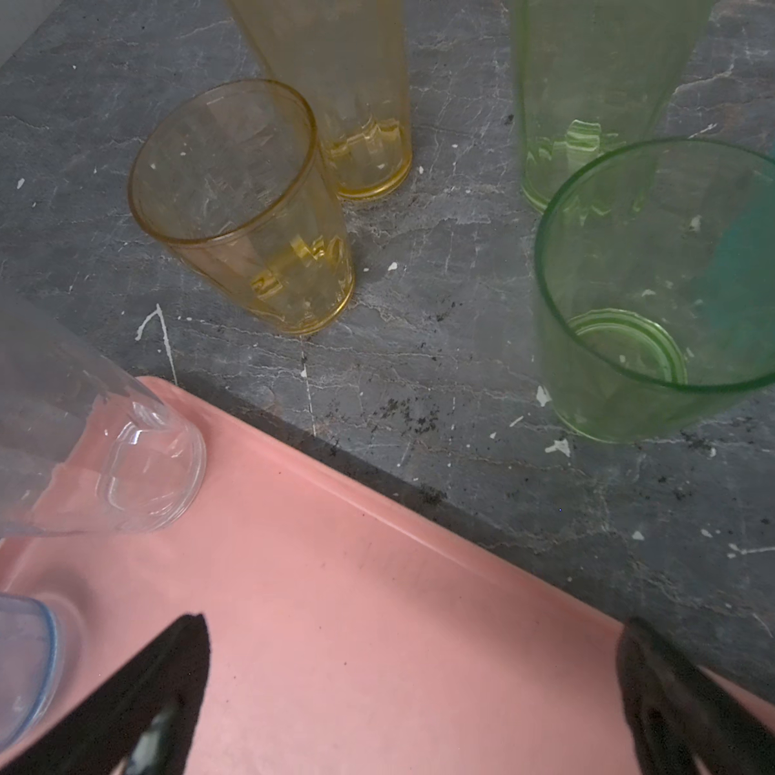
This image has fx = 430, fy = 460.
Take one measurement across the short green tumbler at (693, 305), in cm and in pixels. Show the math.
Real size: about 8.4 cm
Opposite edges: (625, 147), (735, 402)
Apparent size = sqrt((735 - 625)^2 + (402 - 147)^2) = 278 px
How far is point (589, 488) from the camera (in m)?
0.194
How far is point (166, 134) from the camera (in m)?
0.193
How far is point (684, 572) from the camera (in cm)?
17.6
